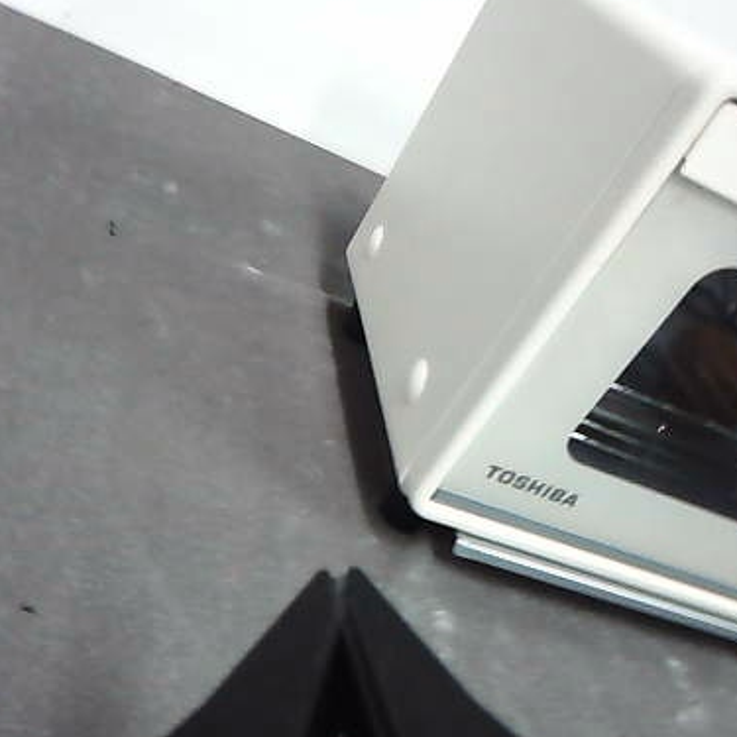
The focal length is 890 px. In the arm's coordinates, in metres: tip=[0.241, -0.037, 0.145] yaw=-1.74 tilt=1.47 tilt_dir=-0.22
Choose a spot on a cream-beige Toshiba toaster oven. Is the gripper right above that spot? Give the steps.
Cream-beige Toshiba toaster oven: at (655, 303)
Spot straight below the gripper: below the image
Error right in the image: about 0.104 m
Error up in the image: about 0.172 m
Image right, in the arm's axes = (cos(yaw), sin(yaw)) = (cos(-1.74), sin(-1.74)) = (-0.168, -0.986)
Image up, in the arm's axes = (-sin(yaw), cos(yaw)) = (0.986, -0.168)
Move = error right * image right + error up * image up = 0.104 * (-0.168, -0.986) + 0.172 * (0.986, -0.168) = (0.152, -0.131) m
Goal = tip + move = (0.241, -0.037) + (0.152, -0.131) = (0.393, -0.168) m
Distance to move = sqrt(0.152^2 + (-0.131)^2) = 0.201 m
Lined up (within 0.02 m)? 0.201 >= 0.02, so no
